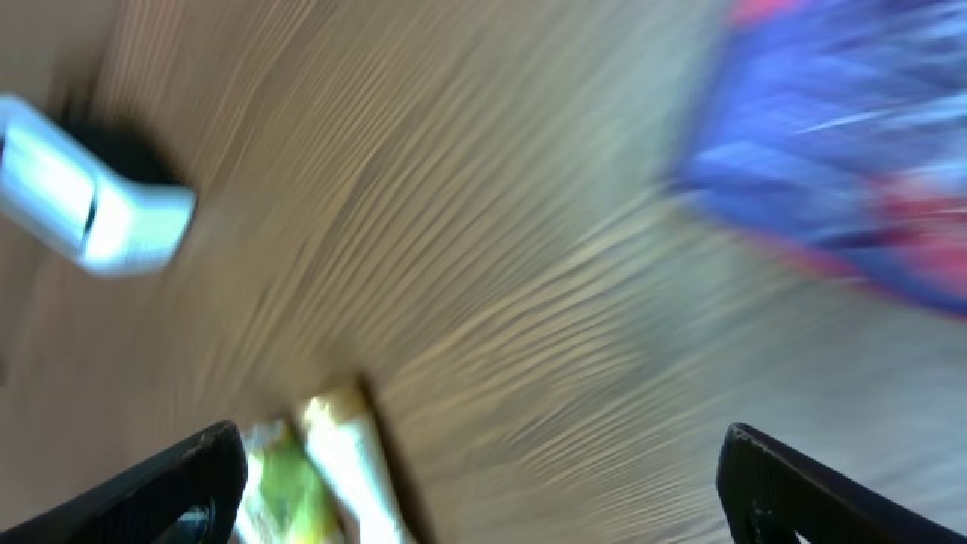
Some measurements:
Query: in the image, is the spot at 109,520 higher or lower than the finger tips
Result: Lower.
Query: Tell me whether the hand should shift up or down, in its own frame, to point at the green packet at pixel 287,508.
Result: Down.
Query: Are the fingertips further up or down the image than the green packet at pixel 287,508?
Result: Up.
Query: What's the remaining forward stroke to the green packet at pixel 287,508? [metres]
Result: 0.22 m.
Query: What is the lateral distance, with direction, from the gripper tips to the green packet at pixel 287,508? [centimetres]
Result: Left: 16 cm.
